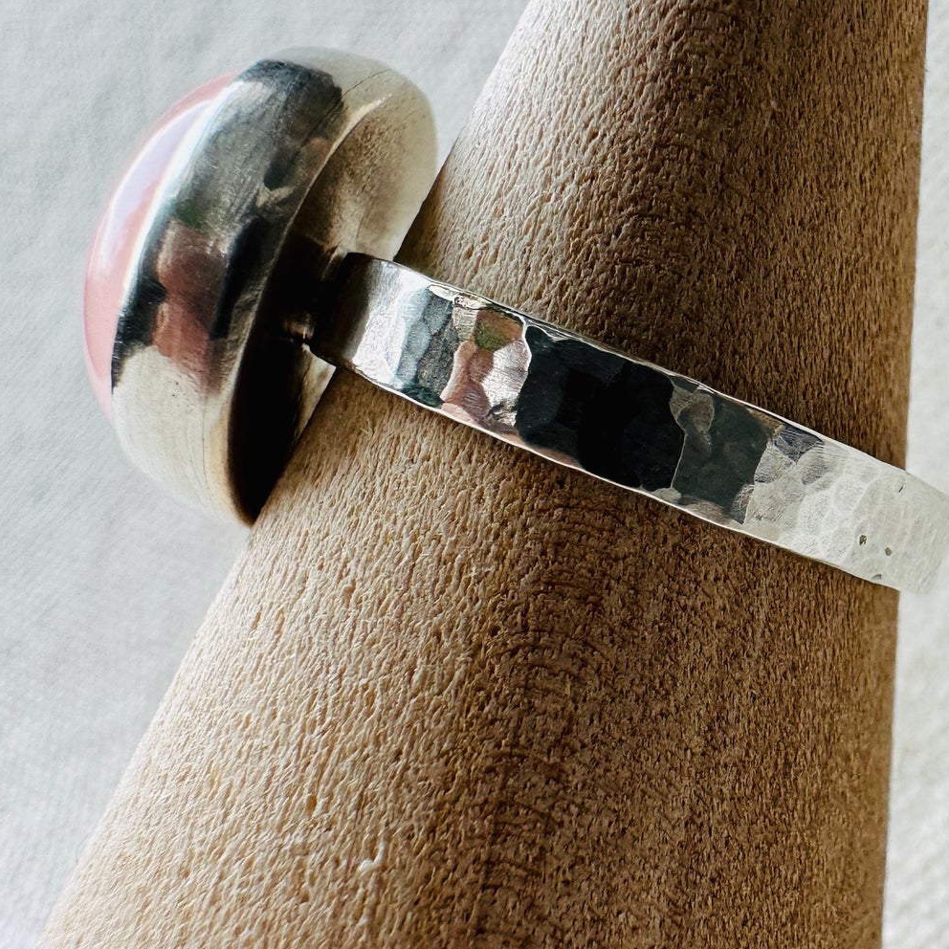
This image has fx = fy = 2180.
How long is the ring bezel, as best you can tell in mm?
=> 14 millimeters.
how long is the thing, the ring at <329, 294>
(Unit: mm)
=> 27 millimeters.
